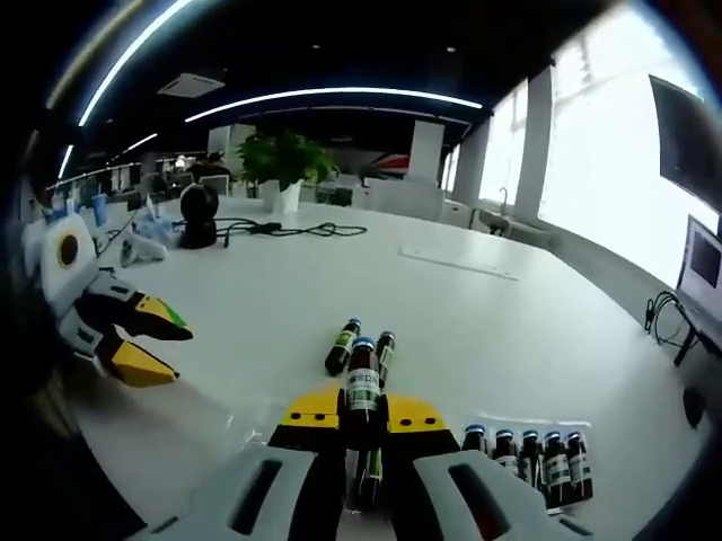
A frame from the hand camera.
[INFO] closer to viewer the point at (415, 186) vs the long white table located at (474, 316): long white table located at (474, 316)
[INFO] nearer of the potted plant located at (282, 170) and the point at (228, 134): potted plant located at (282, 170)
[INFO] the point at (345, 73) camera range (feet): 10
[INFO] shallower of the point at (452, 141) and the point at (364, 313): point at (364, 313)
